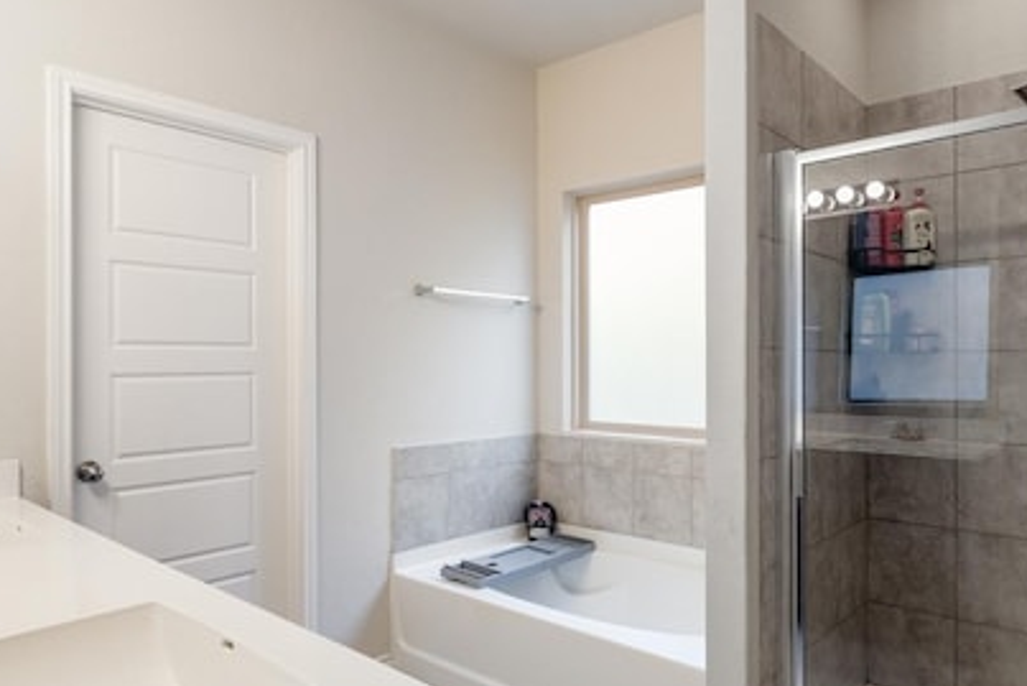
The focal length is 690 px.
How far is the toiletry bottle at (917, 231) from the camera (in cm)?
215.3
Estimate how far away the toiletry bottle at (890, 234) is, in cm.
215.8
